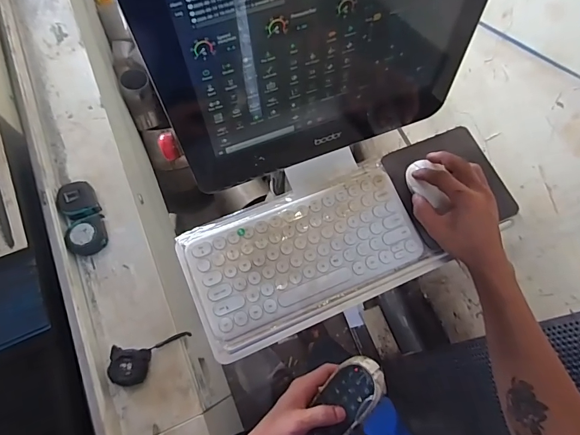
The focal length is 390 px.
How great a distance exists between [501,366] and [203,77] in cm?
45.5

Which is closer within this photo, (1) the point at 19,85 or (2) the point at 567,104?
(2) the point at 567,104

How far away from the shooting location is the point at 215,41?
31.0 cm

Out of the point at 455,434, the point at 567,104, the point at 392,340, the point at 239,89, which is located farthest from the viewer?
the point at 392,340

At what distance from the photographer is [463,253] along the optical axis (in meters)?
0.482

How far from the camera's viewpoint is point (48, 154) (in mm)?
915

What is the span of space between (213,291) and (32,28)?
1014 mm

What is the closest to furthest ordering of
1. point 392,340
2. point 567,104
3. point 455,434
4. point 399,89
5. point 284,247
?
point 284,247, point 399,89, point 567,104, point 455,434, point 392,340

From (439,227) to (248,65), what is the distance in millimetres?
299

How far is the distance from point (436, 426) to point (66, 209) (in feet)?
4.157

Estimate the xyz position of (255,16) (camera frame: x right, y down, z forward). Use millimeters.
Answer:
(-27, -157, 307)

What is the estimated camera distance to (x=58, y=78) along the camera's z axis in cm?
99.9

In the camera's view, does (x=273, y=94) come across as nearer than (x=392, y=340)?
Yes

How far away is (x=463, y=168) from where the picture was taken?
0.501m

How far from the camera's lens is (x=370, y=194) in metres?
0.527

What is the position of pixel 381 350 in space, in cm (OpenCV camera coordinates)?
(35.5, 51.4, 152.6)

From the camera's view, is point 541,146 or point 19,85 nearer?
point 541,146

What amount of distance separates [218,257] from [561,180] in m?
0.685

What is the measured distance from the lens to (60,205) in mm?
838

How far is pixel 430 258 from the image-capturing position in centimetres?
51.9

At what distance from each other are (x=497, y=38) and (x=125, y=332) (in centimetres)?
94.2

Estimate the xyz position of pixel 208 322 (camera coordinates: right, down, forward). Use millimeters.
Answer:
(-98, 126, 474)

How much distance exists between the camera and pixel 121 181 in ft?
2.951
